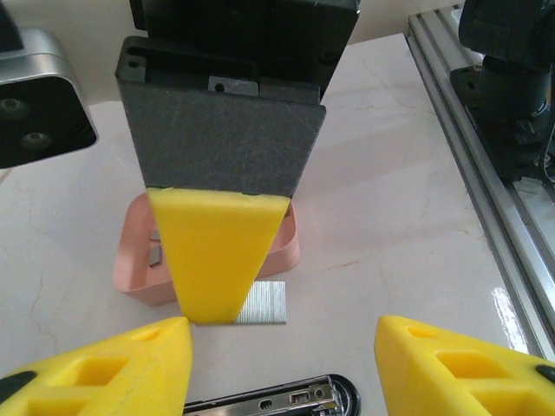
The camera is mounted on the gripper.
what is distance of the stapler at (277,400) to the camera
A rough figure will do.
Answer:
about 23 cm
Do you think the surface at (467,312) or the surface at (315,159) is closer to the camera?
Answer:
the surface at (467,312)
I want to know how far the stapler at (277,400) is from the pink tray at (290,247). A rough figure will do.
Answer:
about 12 cm
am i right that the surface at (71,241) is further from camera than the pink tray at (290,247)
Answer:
yes
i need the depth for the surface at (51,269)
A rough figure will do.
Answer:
about 41 cm
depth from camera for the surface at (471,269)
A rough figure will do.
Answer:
about 28 cm
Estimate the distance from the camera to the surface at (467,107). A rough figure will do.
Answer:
about 39 cm
